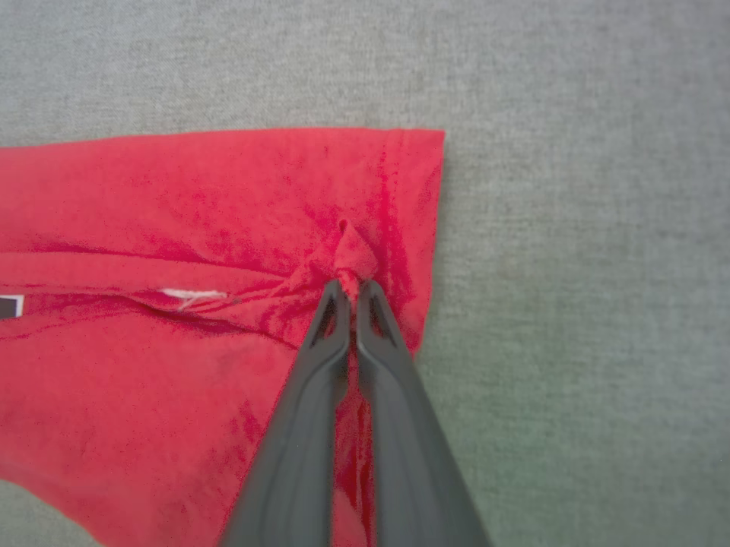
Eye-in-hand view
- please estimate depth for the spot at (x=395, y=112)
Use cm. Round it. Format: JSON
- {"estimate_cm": 13}
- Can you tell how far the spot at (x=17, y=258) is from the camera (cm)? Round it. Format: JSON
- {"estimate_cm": 14}
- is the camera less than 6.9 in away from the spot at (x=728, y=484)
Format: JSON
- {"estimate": true}
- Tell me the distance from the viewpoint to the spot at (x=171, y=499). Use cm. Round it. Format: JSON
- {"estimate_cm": 12}
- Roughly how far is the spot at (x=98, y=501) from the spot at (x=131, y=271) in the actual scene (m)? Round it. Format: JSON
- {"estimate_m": 0.08}
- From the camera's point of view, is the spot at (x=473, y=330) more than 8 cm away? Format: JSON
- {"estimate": true}
